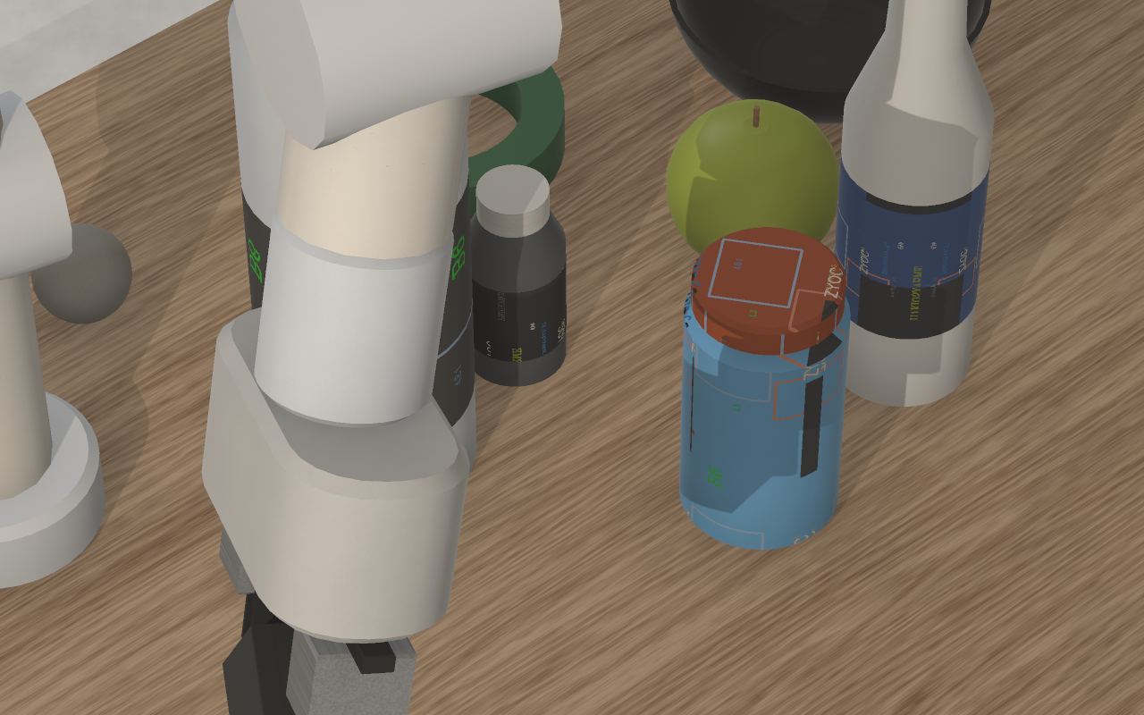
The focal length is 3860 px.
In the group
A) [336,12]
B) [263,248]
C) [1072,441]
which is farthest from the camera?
[1072,441]

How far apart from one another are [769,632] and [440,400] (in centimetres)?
16.0

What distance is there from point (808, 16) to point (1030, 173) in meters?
0.140

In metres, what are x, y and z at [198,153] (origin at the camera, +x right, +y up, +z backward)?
(-0.167, 0.091, -1.729)

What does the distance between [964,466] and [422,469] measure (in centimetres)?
52.3

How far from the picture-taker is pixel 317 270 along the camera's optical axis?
3.624 feet

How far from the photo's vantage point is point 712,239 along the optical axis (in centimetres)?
163.9

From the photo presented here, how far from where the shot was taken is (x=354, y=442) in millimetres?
1121

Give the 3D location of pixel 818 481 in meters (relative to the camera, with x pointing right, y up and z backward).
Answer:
(0.098, -0.049, -1.536)

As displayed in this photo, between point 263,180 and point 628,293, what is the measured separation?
0.257m

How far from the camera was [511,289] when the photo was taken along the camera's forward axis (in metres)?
1.585

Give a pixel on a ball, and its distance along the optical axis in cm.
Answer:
[86, 277], 162.3 cm

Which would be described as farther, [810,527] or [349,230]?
[810,527]

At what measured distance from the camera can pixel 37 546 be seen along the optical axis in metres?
1.532

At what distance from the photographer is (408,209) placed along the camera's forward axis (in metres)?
1.098

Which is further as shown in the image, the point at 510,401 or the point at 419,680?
the point at 510,401

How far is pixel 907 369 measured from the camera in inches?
63.04

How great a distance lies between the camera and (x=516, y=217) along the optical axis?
156.5 cm
